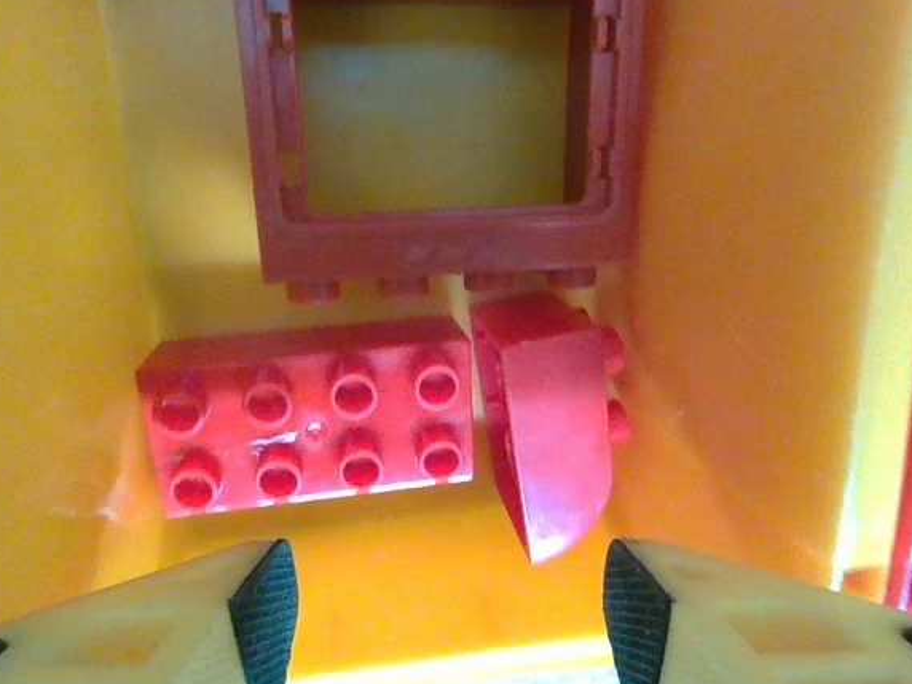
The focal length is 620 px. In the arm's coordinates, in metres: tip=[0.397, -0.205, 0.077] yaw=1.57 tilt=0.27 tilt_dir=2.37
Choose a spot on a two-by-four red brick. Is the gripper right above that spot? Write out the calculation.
Two-by-four red brick: at (308, 434)
Going straight down, the gripper lands at: (418, 467)
Offset right in the image ≈ -0.021 m
Offset up in the image ≈ 0.009 m
Image right, in the arm's axes = (cos(yaw), sin(yaw)) = (cos(1.57), sin(1.57)) = (0.001, 1.000)
Image up, in the arm's axes = (-sin(yaw), cos(yaw)) = (-1.000, 0.001)
Move = offset right · image right + offset up · image up = -0.021 · (0.001, 1.000) + 0.009 · (-1.000, 0.001) = (-0.009, -0.021) m
Goal = tip + move = (0.397, -0.205) + (-0.009, -0.021) = (0.388, -0.226) m
Length of the move = √((-0.009)² + (-0.021)²) = 0.023 m
Lined up (within 0.02 m)? 0.023 ≥ 0.02, so no
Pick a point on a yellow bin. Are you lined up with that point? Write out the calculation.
Yellow bin: at (21, 278)
Going straight down, the gripper lands at: (418, 467)
Offset right in the image ≈ -0.058 m
Offset up in the image ≈ 0.045 m
Image right, in the arm's axes = (cos(yaw), sin(yaw)) = (cos(1.57), sin(1.57)) = (0.001, 1.000)
Image up, in the arm's axes = (-sin(yaw), cos(yaw)) = (-1.000, 0.001)
Move = offset right · image right + offset up · image up = -0.058 · (0.001, 1.000) + 0.045 · (-1.000, 0.001) = (-0.045, -0.058) m
Goal = tip + move = (0.397, -0.205) + (-0.045, -0.058) = (0.352, -0.263) m
Length of the move = √((-0.045)² + (-0.058)²) = 0.073 m
Lined up (within 0.02 m)? 0.073 ≥ 0.02, so no
